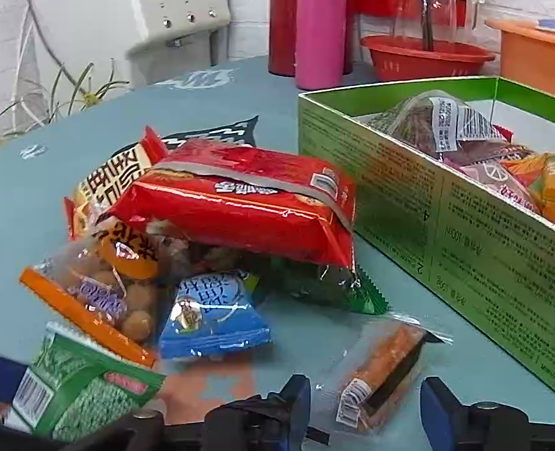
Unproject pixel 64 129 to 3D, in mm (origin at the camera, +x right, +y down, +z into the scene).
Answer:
(-271, -123, 528)

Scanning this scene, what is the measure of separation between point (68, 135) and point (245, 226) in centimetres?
41.4

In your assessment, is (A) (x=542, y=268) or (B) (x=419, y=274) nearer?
(A) (x=542, y=268)

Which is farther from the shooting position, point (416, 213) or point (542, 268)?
point (416, 213)

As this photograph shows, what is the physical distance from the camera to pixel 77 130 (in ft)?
1.70

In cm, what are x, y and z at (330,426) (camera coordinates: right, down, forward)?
(1.8, 7.4, 15.9)

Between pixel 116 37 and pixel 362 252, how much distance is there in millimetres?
689

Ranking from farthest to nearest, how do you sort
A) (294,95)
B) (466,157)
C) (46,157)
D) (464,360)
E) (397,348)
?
(294,95), (46,157), (466,157), (464,360), (397,348)

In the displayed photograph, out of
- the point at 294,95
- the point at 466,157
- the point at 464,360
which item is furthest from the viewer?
the point at 294,95

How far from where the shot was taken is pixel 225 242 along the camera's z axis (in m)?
0.19

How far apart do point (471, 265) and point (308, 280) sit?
75 millimetres

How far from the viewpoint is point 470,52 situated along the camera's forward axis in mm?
587

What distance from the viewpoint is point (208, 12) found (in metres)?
0.81

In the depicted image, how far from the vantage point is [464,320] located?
205 mm

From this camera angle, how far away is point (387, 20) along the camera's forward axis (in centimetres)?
67.5

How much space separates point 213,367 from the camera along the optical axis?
193 mm

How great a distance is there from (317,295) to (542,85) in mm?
334

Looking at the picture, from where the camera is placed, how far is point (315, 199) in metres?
0.19

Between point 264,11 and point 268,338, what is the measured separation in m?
0.78

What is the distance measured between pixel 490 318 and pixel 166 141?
0.35 meters

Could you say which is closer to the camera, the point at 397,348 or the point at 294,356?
the point at 397,348

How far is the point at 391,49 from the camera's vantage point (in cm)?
53.0

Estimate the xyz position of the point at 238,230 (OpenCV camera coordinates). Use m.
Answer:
(-0.015, 0.002, 0.182)
